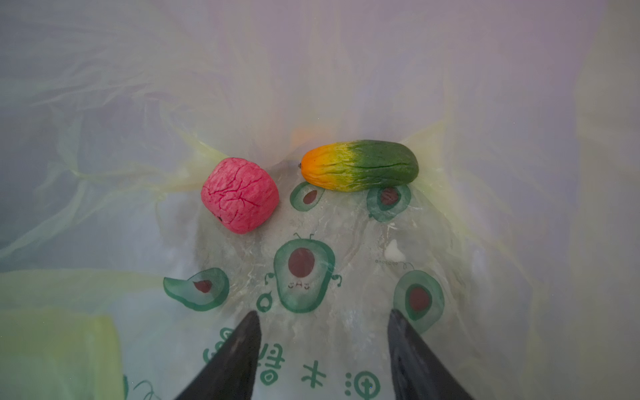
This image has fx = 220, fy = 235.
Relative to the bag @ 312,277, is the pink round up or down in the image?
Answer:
up
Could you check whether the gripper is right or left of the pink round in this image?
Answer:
right
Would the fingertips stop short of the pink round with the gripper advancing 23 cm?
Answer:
no
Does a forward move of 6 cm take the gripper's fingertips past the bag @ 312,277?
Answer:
no
